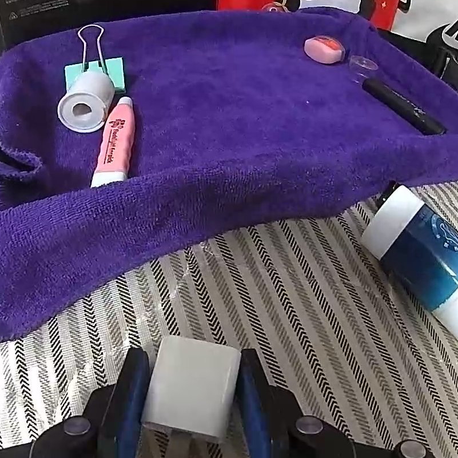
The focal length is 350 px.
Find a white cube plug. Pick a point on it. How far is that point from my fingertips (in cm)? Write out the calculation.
Where the fingertips would meet: at (190, 361), depth ≈ 13.1 cm
White cube plug: at (194, 388), depth ≈ 9.9 cm
Ahead = object depth − fingertip depth = 9.9 − 13.1 = -3.2 cm
Right of the fingertips ≈ 0.1 cm
Down from the fingertips ≈ 0.0 cm
Straight-line distance = √(ahead² + right² + down²) = √((-3.2)² + 0.1² + 0.0²) = 3.2 cm
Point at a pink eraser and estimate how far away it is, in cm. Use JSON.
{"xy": [323, 48], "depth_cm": 24.9}
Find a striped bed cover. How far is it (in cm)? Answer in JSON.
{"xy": [311, 308], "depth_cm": 13.9}
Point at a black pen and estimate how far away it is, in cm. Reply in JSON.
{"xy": [403, 108], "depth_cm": 21.5}
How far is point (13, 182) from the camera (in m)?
0.130
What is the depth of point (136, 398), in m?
0.094
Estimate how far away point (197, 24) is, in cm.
24.5
